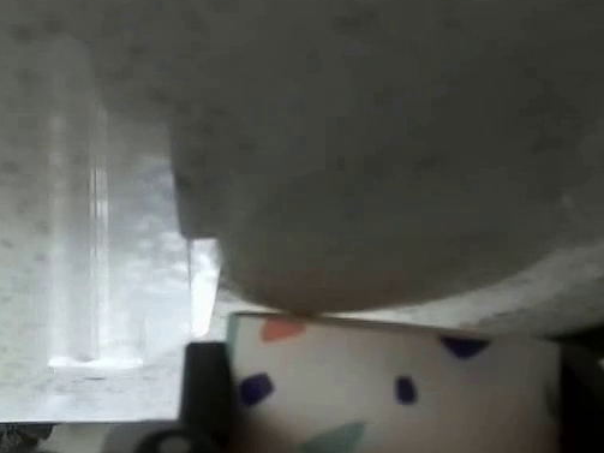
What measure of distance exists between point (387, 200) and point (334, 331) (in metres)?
0.030

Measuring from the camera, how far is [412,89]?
9.4 cm

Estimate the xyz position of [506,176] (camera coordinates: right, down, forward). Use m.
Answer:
(0.027, -0.007, 0.124)

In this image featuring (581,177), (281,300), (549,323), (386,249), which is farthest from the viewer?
(549,323)

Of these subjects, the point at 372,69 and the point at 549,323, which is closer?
the point at 372,69

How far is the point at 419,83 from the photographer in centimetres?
9.3

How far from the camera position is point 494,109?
0.102m

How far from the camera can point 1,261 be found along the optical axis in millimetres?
141

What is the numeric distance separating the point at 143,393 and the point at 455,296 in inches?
6.56

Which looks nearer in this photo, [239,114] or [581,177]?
[239,114]

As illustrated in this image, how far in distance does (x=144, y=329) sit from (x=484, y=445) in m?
0.092

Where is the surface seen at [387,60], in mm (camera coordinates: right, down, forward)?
(8, -16, 87)

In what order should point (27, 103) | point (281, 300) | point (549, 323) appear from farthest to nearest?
point (549, 323)
point (281, 300)
point (27, 103)

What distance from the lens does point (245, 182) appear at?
0.116m

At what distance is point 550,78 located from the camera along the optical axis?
95 millimetres

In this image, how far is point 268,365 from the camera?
5.80 inches

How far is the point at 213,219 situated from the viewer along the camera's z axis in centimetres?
12.9

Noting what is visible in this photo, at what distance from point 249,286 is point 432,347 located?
0.137 feet

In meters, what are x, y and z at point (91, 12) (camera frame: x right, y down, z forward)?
(-0.018, -0.018, 0.073)

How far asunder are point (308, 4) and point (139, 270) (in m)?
0.088

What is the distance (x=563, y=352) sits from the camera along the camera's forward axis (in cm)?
15.9

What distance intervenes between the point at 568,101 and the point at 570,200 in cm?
3.7

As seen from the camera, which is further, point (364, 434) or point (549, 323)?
point (549, 323)
